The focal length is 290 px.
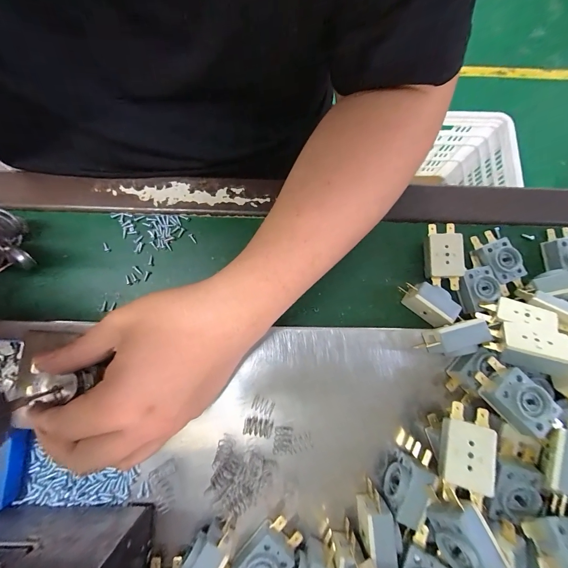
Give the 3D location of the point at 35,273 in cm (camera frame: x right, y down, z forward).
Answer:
(-21.6, -0.9, 25.3)

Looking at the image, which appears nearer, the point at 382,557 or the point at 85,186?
the point at 382,557

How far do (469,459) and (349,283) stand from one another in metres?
0.149

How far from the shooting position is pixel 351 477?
225mm

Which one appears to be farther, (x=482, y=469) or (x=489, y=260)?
(x=489, y=260)

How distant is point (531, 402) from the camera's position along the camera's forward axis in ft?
0.612

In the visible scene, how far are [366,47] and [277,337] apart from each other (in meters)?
0.215

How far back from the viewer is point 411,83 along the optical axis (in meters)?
0.204

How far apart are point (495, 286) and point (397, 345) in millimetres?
103

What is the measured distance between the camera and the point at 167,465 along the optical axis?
0.214 m

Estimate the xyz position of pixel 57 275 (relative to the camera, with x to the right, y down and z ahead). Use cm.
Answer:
(-19.9, -0.7, 25.5)

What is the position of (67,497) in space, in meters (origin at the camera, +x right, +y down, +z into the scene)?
(-0.153, 0.150, 0.205)

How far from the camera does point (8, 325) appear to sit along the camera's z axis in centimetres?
23.2

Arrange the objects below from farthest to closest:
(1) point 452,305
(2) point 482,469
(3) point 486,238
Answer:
(3) point 486,238, (1) point 452,305, (2) point 482,469

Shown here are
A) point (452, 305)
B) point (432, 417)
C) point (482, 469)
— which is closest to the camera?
point (482, 469)

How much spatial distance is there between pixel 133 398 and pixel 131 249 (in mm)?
158

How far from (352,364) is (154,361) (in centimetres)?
14.5

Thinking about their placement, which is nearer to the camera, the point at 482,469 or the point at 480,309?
the point at 482,469

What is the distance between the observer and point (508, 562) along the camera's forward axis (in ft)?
0.543

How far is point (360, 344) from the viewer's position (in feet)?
0.757

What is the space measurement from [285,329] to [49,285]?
0.210 metres

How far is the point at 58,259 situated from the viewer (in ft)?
0.849

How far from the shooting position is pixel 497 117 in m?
0.900
